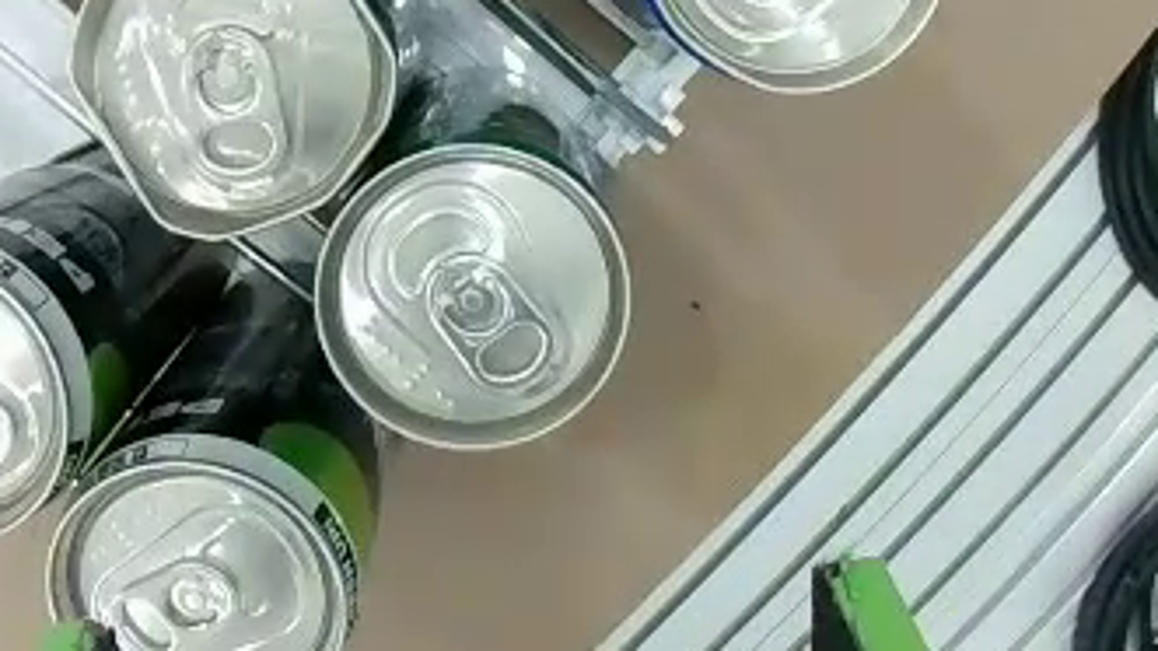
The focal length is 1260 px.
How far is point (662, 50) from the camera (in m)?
0.33
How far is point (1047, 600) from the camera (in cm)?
53.3
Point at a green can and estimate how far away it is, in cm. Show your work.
Location: (218, 537)
Opposite edges: (128, 437), (359, 607)
Apparent size = √((359 − 128)² + (607 − 437)²) = 287 px
True size ≈ 4.9 cm
Distance from the camera = focal length × true size ÷ apparent size = 1260 × 4.9 ÷ 287 = 21.5 cm
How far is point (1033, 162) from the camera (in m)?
0.34
